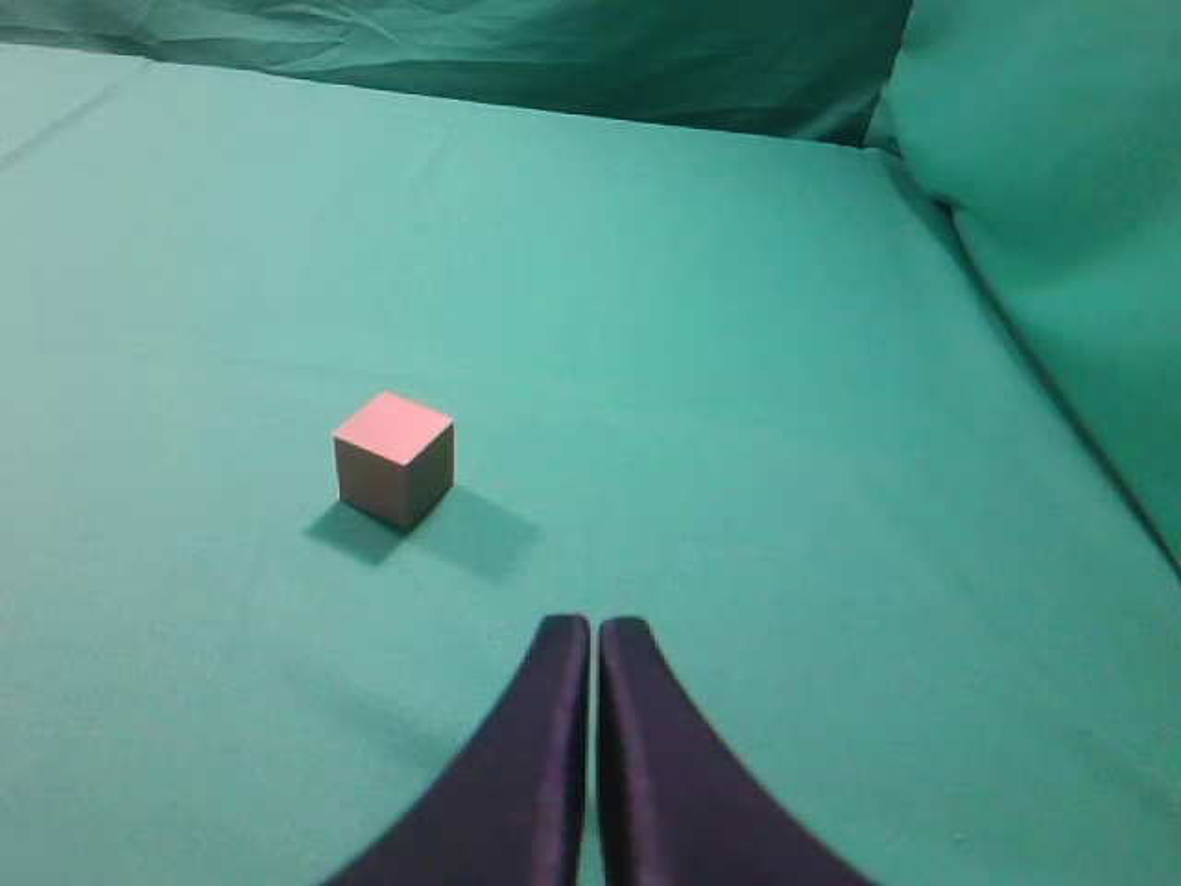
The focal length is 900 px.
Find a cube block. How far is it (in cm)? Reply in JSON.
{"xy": [395, 447], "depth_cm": 29.7}
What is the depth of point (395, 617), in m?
0.278
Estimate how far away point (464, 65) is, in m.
0.681
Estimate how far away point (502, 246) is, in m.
0.480
